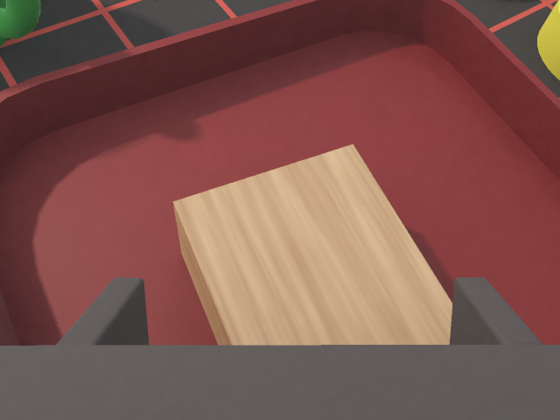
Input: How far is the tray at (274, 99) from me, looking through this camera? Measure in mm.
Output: 209 mm, roughly.
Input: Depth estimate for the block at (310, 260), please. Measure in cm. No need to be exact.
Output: Around 14 cm.
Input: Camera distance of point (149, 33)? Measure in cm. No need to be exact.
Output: Looks like 23 cm.
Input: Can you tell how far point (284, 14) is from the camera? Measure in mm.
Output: Depth: 204 mm.
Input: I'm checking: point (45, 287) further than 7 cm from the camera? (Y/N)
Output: Y.
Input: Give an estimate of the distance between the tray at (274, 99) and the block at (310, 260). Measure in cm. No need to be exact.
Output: About 9 cm.
